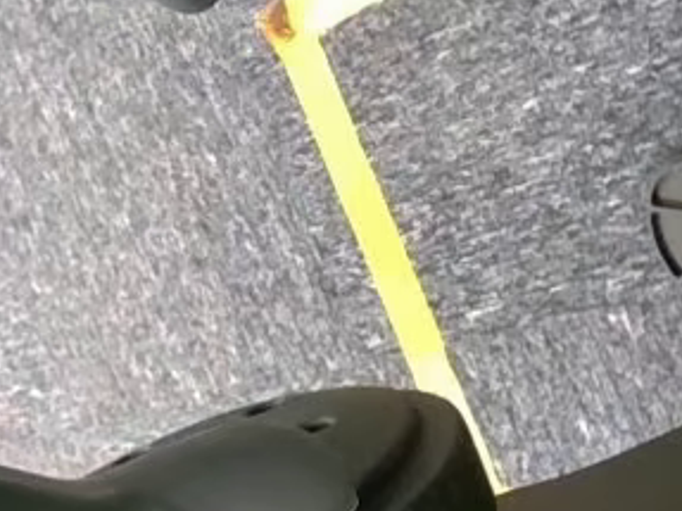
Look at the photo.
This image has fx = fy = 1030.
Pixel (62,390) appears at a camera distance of 126 centimeters.
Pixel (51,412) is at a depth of 129 centimeters.
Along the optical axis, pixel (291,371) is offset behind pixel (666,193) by 31 centimeters.
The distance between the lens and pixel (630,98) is 69 centimeters.
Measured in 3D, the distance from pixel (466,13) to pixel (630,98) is 14 centimeters.
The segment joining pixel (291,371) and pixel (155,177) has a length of 24 centimeters.
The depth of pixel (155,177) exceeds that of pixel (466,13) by 28 centimeters.
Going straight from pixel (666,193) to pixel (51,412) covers 87 centimeters.
